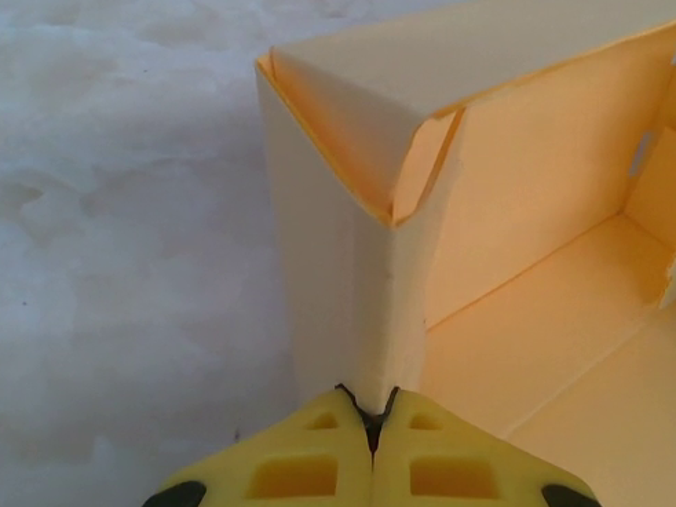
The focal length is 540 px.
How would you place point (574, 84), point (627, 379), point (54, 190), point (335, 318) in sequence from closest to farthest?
1. point (335, 318)
2. point (574, 84)
3. point (627, 379)
4. point (54, 190)

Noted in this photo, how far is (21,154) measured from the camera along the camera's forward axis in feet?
0.596

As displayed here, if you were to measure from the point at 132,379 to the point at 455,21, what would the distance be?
126 millimetres

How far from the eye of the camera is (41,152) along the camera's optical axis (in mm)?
183

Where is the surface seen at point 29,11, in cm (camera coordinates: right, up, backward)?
(-11.9, 9.3, -21.0)

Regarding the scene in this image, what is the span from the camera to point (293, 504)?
6.1 centimetres

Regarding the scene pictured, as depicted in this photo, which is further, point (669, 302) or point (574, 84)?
point (669, 302)

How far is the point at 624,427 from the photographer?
14.8 cm

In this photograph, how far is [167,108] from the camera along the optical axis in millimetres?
200

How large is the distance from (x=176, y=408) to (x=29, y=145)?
0.337 feet

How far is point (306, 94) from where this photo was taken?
80 millimetres

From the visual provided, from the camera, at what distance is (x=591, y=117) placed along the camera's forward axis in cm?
14.2

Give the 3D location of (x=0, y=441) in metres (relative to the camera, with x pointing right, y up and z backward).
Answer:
(-0.085, -0.048, -0.144)

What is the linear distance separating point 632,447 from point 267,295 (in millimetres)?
113

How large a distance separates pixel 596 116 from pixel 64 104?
6.92 inches

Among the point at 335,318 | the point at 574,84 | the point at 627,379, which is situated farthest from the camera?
the point at 627,379

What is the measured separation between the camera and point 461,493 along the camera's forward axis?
7.3cm

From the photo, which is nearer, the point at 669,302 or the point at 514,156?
the point at 514,156

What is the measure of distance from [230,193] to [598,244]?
126 mm

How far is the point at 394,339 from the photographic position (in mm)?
77

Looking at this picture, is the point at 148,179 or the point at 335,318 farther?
the point at 148,179

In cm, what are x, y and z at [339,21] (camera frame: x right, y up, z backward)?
(0.1, 10.3, -23.6)
